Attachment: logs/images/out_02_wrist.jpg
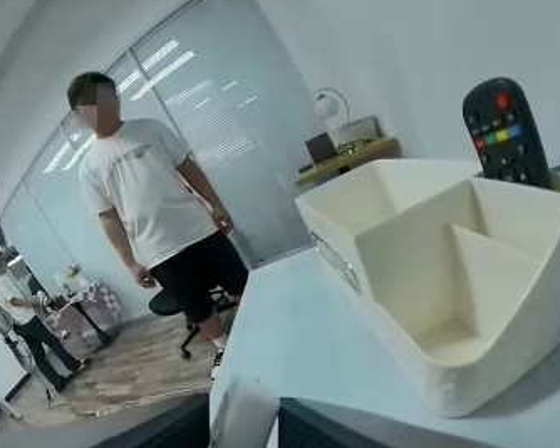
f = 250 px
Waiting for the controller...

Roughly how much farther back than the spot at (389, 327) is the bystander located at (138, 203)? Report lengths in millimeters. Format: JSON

{"value_mm": 842}

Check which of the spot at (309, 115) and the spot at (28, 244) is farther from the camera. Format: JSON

{"value": "spot at (28, 244)"}

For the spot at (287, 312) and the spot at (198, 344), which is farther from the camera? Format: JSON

{"value": "spot at (198, 344)"}

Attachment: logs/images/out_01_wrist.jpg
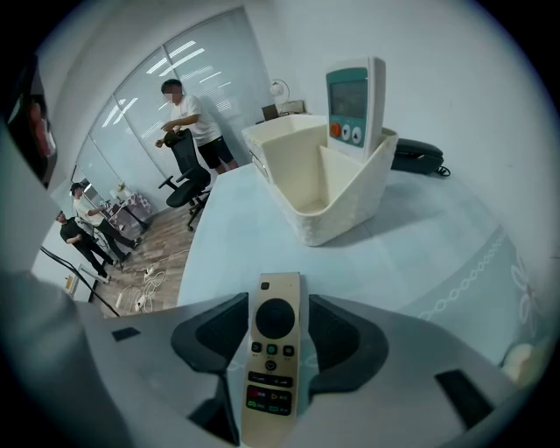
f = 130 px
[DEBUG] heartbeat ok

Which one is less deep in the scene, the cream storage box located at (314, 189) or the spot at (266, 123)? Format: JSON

{"value": "cream storage box located at (314, 189)"}

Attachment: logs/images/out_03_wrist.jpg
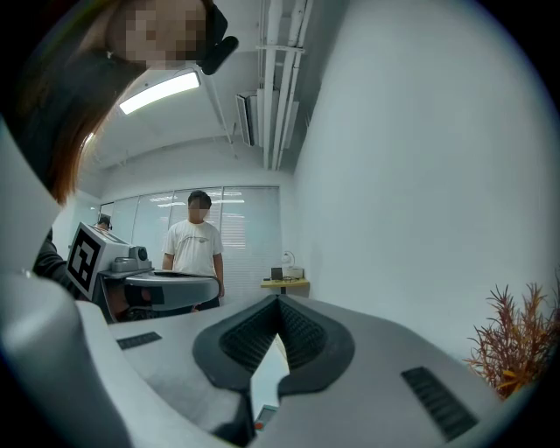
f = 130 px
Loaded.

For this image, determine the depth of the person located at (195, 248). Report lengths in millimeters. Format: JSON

{"value_mm": 1010}

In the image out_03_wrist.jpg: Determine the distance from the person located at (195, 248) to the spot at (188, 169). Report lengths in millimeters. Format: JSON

{"value_mm": 2316}

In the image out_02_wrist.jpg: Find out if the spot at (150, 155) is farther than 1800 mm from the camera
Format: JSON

{"value": false}

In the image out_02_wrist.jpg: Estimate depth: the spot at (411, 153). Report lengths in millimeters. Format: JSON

{"value_mm": 1250}

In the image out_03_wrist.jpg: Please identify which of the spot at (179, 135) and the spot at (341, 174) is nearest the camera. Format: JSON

{"value": "spot at (341, 174)"}

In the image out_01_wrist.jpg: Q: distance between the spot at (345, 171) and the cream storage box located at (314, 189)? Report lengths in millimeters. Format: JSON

{"value_mm": 63}

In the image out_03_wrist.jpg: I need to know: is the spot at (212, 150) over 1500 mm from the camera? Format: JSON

{"value": true}

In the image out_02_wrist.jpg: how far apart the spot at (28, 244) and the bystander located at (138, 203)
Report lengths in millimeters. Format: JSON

{"value_mm": 3297}

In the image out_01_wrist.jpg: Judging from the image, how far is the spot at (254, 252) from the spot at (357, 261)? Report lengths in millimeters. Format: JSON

{"value_mm": 124}

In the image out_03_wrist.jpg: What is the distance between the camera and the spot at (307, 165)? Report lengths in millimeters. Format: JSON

{"value_mm": 1628}

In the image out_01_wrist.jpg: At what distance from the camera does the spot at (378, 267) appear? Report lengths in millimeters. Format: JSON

{"value_mm": 119}

